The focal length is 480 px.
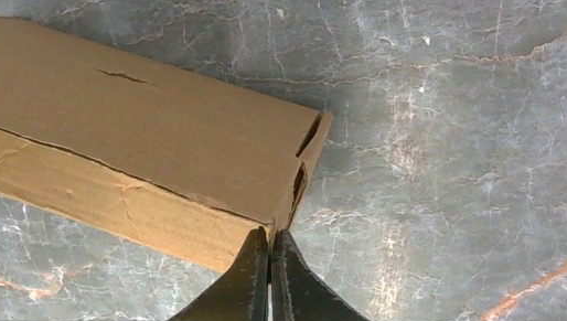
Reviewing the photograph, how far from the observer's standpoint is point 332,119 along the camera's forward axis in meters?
0.25

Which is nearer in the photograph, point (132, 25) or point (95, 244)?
point (132, 25)

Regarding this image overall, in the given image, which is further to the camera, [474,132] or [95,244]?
[95,244]

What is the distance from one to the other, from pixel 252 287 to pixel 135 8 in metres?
0.20

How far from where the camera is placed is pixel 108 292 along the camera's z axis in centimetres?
29.3

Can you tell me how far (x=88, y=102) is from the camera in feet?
0.59

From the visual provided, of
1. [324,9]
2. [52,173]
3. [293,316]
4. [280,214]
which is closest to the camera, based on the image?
[293,316]

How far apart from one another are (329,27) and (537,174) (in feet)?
0.43

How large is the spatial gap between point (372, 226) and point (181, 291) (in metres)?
0.12

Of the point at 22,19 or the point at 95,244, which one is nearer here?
the point at 22,19

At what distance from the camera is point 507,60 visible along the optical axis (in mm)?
234

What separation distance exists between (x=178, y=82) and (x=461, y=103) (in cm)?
14.1

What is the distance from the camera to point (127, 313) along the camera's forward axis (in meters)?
0.29

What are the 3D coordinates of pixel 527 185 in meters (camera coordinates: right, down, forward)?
(0.126, 0.013, 0.246)

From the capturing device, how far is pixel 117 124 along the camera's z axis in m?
0.17

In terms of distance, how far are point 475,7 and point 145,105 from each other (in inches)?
6.31

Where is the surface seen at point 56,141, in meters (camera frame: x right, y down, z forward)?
(-0.071, -0.006, 0.147)

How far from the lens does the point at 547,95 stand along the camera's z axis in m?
0.23

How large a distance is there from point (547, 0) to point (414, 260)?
0.14m

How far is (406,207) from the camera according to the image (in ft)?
0.84

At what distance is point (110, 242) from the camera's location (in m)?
0.28

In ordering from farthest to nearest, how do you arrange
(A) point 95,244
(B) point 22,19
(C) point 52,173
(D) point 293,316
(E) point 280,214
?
(A) point 95,244 → (B) point 22,19 → (C) point 52,173 → (E) point 280,214 → (D) point 293,316

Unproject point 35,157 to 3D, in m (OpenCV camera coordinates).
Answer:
(-0.094, -0.001, 0.180)
